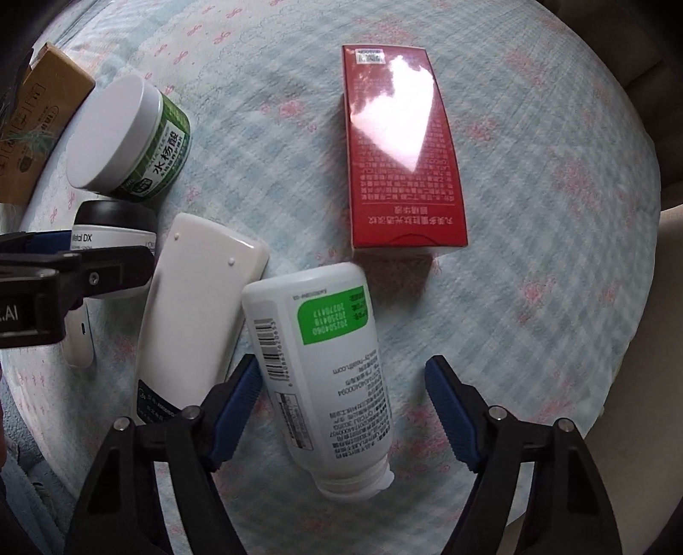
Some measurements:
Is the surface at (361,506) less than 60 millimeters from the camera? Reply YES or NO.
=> NO
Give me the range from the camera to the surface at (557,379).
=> Approximately 130 millimeters.
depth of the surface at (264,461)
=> Maybe 133 millimeters.
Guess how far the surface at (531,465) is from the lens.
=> The surface at (531,465) sits about 130 millimeters away.
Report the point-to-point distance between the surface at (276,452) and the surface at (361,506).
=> ~73 millimeters
